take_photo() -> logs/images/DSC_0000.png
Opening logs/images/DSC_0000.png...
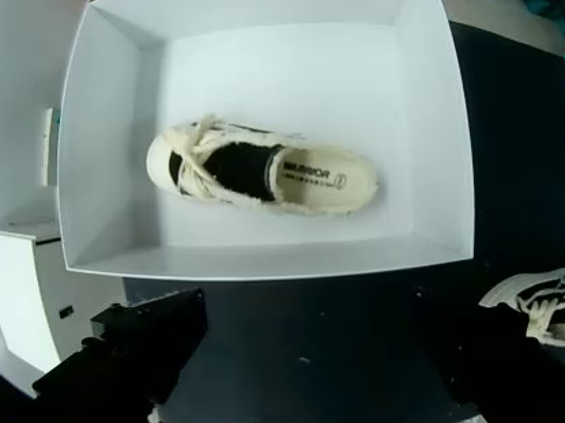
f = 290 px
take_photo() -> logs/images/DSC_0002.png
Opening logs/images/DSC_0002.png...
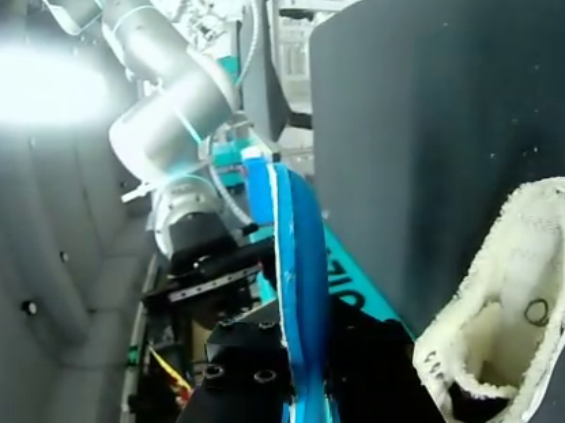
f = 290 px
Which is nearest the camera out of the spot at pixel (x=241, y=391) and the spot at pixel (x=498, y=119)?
spot at pixel (x=241, y=391)
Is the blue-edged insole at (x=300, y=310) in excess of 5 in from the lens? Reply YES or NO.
NO.
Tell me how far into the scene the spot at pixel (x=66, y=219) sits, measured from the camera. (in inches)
112.8
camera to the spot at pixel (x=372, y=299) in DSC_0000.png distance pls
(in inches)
13.5
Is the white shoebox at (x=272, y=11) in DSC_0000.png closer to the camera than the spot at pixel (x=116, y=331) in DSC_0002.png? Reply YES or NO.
YES.
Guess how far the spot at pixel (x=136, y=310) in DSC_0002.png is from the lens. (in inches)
143.6
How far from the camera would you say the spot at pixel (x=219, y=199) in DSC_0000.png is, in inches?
10.3
